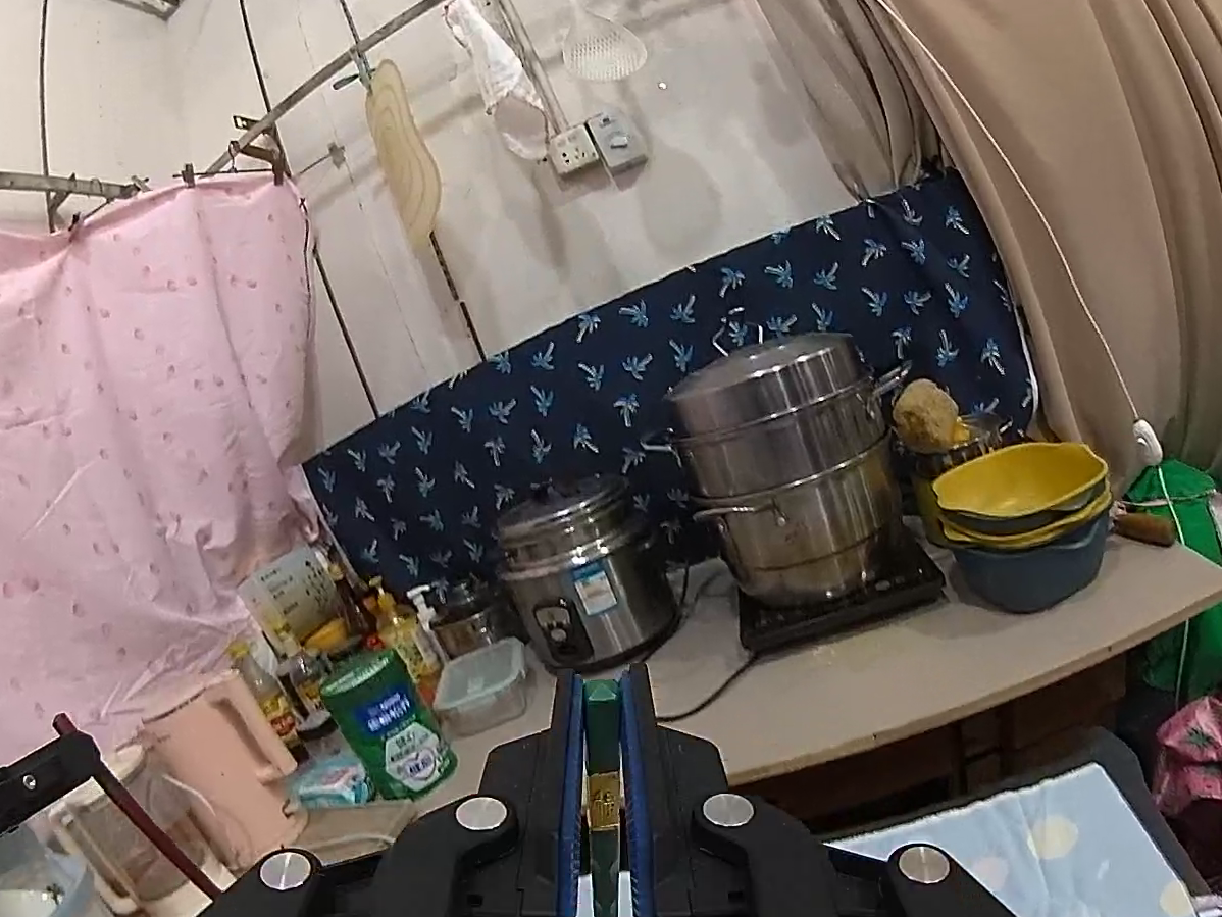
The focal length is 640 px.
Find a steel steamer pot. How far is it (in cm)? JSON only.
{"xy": [781, 443], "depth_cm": 72.4}
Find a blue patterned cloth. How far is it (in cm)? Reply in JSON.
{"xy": [906, 272], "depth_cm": 92.3}
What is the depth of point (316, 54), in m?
1.085
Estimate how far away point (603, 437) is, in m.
1.143
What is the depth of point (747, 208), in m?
1.079
